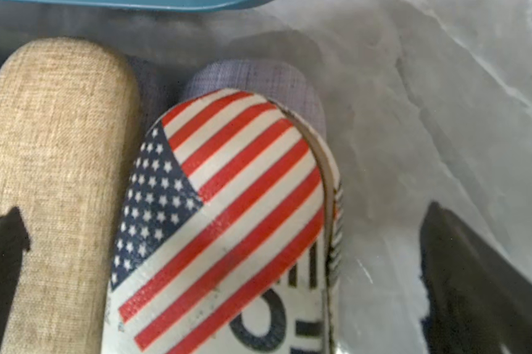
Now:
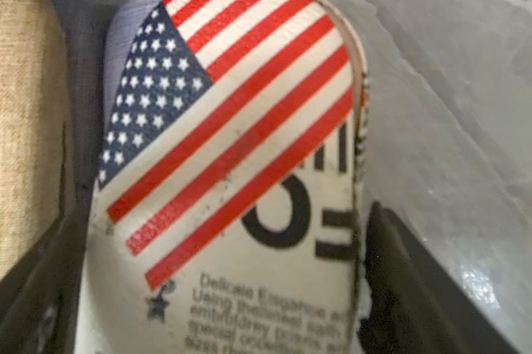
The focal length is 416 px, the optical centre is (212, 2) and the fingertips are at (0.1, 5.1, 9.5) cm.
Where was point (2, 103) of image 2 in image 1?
[91, 162]
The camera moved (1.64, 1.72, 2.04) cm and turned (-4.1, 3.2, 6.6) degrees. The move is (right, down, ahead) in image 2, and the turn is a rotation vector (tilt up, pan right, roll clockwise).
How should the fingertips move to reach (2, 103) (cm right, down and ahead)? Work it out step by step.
In image 1: (91, 162)
Lens distortion: small
Corrected for the turn = (91, 162) rotated by (4.1, -3.2, -6.6) degrees = (86, 145)
Shift in x = 86 − 2 = 84 px
Pixels from centre = 86 − 212 = -126 px
Depth = (focal length × move right − pixels from centre × move ahead) ÷ shift = (416 × 1.64 − (-126) × 2.04) ÷ 84 = (682.24 − (-257.04)) ÷ 84 = 939.28 ÷ 84 = 11.2 cm
Right of the camera ≈ -5.7 cm
Down from the camera ≈ 2.5 cm
Offset = (right, down, depth) − fingertips = (-5.7, 2.5, 11.2) − (0.1, 5.1, 9.5) = (-5.8, -2.6, 1.7) cm
Between the fingers? no
